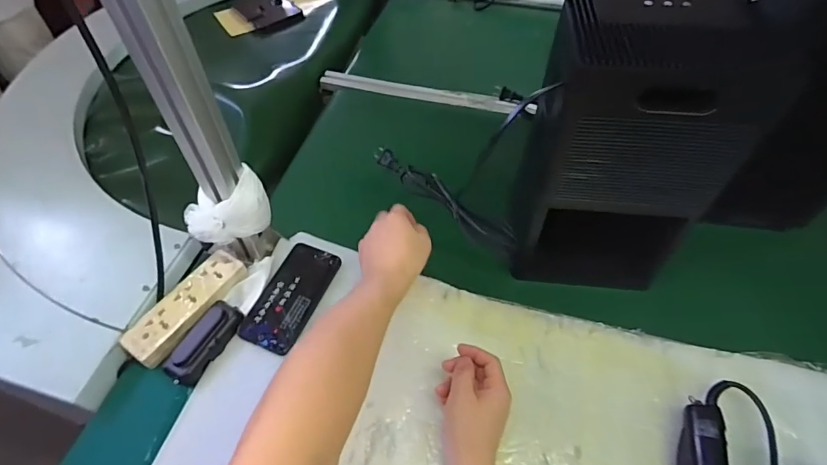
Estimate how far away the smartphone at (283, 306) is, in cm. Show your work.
Edges: (320, 250), (260, 347)
True size across the view ≈ 15.4 cm
Apparent size = √((320 − 260)² + (347 − 250)²) = 114 px
Focal length ≈ 460 px
Distance = focal length × true size / apparent size = 460 × 15.4 / 114 = 62.1 cm
